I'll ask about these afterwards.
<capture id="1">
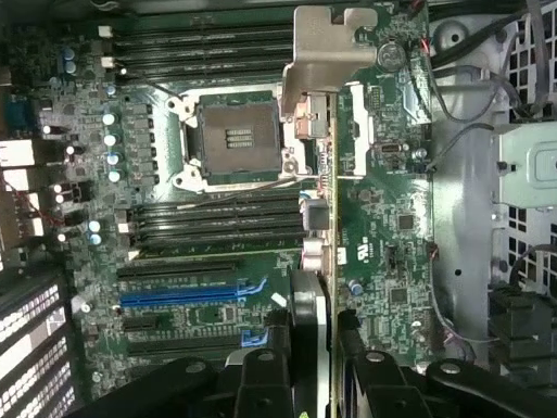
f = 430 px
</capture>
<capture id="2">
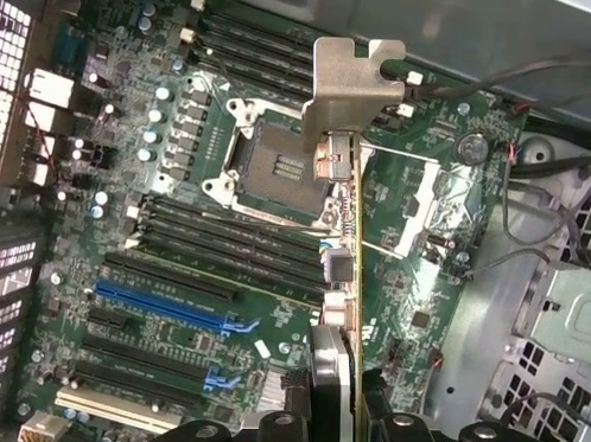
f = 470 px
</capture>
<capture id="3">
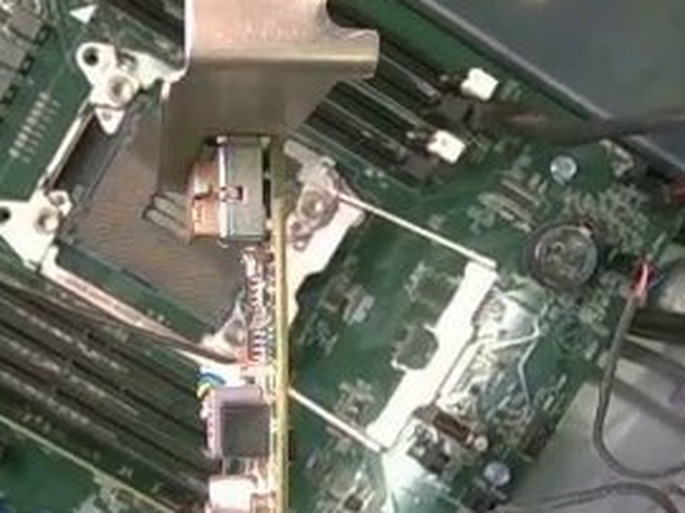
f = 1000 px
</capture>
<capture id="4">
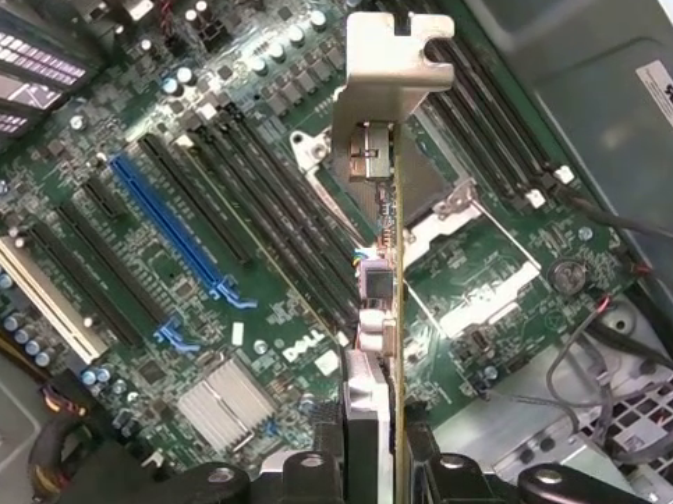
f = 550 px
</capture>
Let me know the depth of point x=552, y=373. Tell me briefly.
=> 0.352 m, roughly.
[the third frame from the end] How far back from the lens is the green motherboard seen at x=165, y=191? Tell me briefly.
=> I'd say 0.318 m.
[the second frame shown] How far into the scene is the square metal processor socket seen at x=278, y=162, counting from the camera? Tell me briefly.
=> 0.316 m.
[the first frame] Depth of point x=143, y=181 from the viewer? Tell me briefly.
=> I'd say 0.316 m.
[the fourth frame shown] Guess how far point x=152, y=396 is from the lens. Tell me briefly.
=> I'd say 0.330 m.
